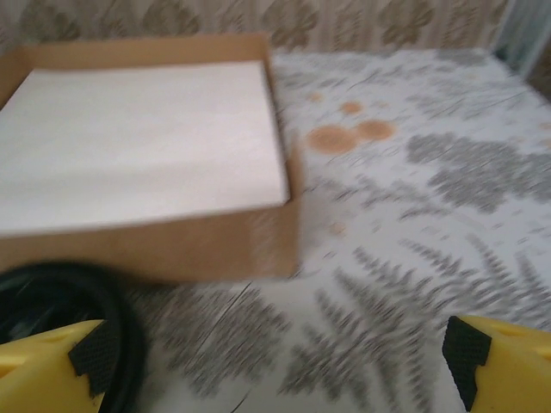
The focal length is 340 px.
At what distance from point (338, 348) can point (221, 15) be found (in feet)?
1.27

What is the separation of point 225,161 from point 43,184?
0.322 ft

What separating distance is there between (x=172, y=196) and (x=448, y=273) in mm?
158

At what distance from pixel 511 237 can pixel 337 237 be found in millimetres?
108

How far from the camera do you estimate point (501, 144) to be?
272mm

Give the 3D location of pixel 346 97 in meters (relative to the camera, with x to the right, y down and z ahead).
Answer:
(0.066, -0.105, 0.324)

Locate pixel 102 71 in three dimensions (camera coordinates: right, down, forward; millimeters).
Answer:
(-149, -114, 283)

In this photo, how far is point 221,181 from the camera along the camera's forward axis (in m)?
0.17

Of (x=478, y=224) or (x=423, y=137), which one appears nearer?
(x=478, y=224)

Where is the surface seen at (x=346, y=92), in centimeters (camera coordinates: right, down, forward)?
(6.7, -11.2, 33.1)

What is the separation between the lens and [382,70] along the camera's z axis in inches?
14.26

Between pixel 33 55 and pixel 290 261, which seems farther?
pixel 33 55

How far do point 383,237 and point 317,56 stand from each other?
0.869 ft

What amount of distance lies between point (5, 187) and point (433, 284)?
239mm

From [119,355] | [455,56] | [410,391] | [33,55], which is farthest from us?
[455,56]

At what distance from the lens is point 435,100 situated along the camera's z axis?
32.0 cm

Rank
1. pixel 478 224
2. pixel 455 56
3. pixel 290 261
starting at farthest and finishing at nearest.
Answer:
pixel 455 56 > pixel 478 224 > pixel 290 261

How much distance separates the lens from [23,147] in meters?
0.21

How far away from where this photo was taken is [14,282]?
0.15m

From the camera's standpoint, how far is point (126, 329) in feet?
0.45

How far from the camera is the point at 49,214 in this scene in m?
0.16

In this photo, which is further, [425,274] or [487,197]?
[487,197]

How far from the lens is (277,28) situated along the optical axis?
40.9 cm
